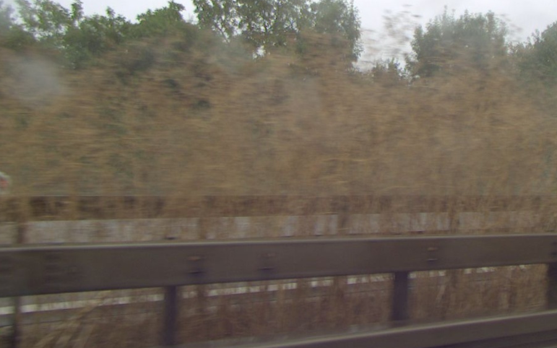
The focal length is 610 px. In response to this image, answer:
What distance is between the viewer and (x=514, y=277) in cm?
454

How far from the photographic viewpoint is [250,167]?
360 centimetres

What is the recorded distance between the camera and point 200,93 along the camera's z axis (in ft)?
13.9

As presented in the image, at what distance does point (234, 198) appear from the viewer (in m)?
3.44

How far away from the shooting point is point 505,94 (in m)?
4.36

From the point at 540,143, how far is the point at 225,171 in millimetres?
2128

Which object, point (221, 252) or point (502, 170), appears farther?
point (502, 170)

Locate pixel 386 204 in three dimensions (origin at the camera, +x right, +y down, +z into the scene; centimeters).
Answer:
(61, 16, 341)

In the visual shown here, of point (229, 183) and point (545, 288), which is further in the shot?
point (545, 288)

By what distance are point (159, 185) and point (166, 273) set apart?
89 centimetres

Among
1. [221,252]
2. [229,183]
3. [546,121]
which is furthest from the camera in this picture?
[546,121]

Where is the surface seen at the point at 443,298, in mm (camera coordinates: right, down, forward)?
(1275, 921, 4617)

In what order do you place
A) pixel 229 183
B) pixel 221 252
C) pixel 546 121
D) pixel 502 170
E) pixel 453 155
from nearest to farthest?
pixel 221 252
pixel 229 183
pixel 453 155
pixel 502 170
pixel 546 121

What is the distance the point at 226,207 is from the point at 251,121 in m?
0.92

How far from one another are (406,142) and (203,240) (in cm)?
123

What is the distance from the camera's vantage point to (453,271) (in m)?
4.19

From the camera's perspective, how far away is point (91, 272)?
2.61m

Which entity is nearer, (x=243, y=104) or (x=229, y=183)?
(x=229, y=183)

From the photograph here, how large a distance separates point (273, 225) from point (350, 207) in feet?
1.48

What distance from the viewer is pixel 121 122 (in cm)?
360

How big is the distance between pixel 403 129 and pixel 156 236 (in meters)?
1.87

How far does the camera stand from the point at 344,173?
3234 mm

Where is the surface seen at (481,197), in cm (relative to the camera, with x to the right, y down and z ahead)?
(145, 16, 425)
